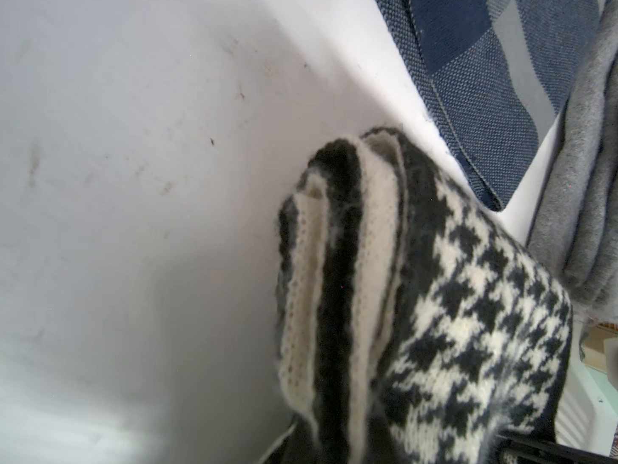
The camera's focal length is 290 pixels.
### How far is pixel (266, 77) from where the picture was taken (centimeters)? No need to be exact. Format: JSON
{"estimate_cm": 12}

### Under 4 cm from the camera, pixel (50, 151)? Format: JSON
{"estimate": false}

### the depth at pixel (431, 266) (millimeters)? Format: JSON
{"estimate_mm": 85}

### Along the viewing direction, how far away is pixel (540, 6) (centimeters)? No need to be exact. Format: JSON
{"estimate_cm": 18}

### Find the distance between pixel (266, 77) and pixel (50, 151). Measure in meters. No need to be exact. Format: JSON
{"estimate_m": 0.07}

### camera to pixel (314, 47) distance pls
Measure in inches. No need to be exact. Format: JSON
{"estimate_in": 5}

